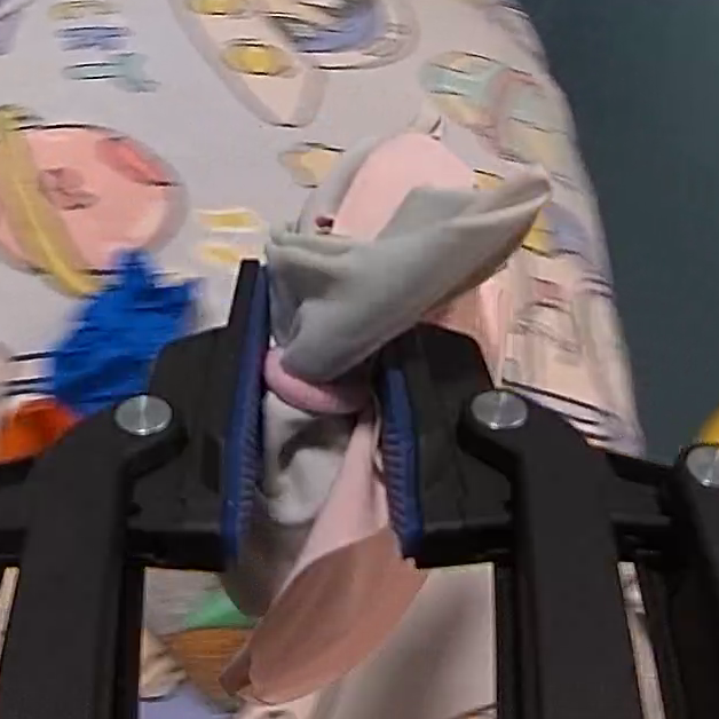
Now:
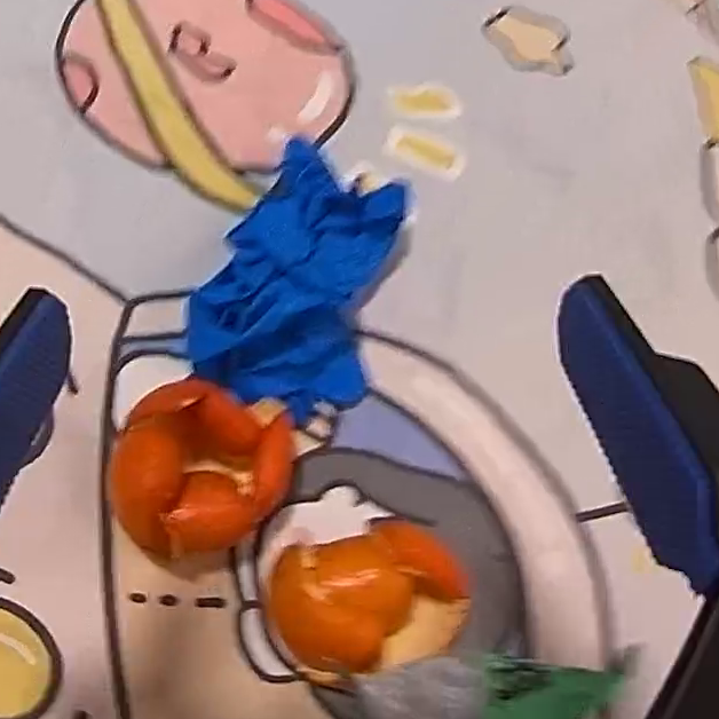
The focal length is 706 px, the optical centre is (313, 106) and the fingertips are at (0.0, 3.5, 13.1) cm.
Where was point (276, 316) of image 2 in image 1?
[101, 361]
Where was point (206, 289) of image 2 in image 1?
[63, 348]
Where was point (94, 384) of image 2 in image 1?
out of view
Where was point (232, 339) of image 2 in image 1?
[73, 375]
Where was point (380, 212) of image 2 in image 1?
[175, 297]
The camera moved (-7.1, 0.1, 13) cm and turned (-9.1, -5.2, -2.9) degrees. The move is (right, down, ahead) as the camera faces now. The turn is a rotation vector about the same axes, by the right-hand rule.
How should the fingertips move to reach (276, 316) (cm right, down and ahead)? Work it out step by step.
In image 1: (101, 361)
Lens distortion: too large to triangulate
Estimated depth ≈ 22.6 cm
Right of the camera ≈ -1.2 cm
Down from the camera ≈ 6.9 cm
From the fingertips = (right, down, depth) - fingertips = (-1.2, 6.9, 22.6) - (0.0, 3.5, 13.1) = (-1.2, 3.4, 9.5) cm
Would the fingertips close on that exact spot? no
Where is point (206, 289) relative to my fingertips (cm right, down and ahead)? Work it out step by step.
In image 1: (63, 348)
Lens distortion: too large to triangulate
Estimated depth ≈ 23.8 cm
Right of the camera ≈ -3.7 cm
Down from the camera ≈ 6.4 cm
From the fingertips = (right, down, depth) - fingertips = (-3.7, 6.4, 23.8) - (0.0, 3.5, 13.1) = (-3.7, 2.9, 10.7) cm
Would the fingertips close on that exact spot? no
